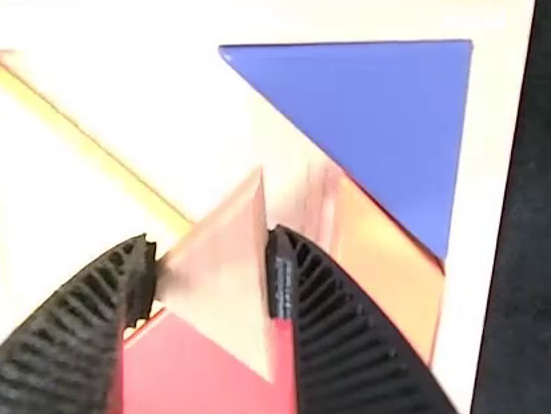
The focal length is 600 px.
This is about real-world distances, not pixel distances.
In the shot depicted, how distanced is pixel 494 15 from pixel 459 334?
0.252ft

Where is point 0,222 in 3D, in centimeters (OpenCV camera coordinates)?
(-6.6, 0.4, 14.4)

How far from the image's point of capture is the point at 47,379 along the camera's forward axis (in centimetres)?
8.8

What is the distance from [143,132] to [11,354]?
0.197 ft

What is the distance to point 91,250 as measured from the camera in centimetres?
14.8

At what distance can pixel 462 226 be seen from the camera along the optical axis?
0.139 m

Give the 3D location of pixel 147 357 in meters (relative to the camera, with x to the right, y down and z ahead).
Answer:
(-0.034, 0.040, 0.163)

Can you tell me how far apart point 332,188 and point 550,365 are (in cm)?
7.8

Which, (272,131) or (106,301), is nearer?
(106,301)

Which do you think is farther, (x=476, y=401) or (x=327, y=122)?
(x=476, y=401)

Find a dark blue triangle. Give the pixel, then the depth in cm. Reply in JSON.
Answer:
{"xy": [370, 112], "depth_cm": 12.8}

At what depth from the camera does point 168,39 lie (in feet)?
0.406

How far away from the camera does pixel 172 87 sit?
0.131m

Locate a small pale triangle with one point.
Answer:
[224, 273]

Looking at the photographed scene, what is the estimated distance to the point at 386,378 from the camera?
0.092 m

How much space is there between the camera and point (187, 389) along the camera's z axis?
16.8 cm

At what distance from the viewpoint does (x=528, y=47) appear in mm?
126
